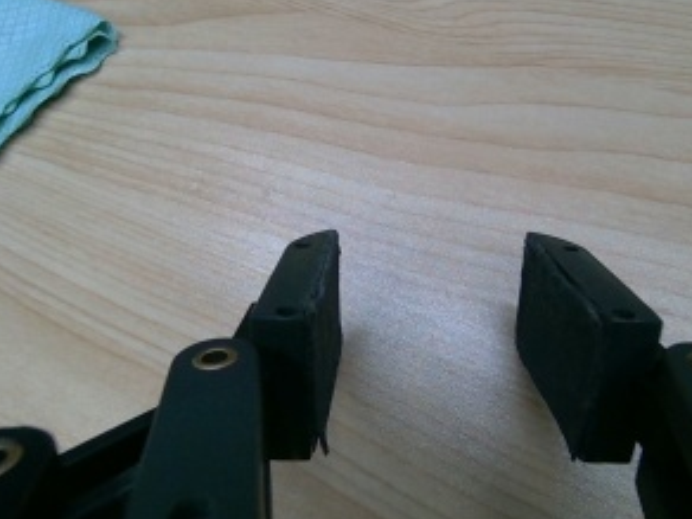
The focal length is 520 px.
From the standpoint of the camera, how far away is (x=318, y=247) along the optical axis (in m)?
0.09

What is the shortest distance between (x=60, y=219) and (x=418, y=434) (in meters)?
0.11

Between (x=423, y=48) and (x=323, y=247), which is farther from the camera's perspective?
(x=423, y=48)

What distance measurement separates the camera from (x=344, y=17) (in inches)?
6.74

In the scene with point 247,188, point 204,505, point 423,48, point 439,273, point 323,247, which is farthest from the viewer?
point 423,48

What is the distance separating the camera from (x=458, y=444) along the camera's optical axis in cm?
9.8

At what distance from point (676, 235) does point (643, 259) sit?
0.036ft

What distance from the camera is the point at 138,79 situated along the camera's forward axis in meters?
0.17

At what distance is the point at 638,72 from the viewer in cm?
14.2

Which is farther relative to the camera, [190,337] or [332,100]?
[332,100]

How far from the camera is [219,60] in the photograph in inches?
6.59

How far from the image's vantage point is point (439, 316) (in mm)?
112

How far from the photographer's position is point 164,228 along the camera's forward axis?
13.5 centimetres

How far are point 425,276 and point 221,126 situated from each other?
7.6 centimetres

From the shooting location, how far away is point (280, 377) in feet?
0.24

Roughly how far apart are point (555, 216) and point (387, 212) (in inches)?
1.61

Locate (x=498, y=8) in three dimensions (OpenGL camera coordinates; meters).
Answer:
(0.050, 0.082, -0.164)

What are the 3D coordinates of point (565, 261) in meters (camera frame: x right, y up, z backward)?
(0.035, 0.000, -0.079)

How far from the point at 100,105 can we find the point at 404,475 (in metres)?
0.14

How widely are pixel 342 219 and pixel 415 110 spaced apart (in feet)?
0.14

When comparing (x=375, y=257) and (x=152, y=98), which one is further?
(x=152, y=98)

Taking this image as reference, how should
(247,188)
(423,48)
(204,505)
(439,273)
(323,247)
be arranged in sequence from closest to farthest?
(204,505)
(323,247)
(439,273)
(247,188)
(423,48)

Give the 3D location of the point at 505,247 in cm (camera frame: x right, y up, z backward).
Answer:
(3.8, 0.3, -11.8)
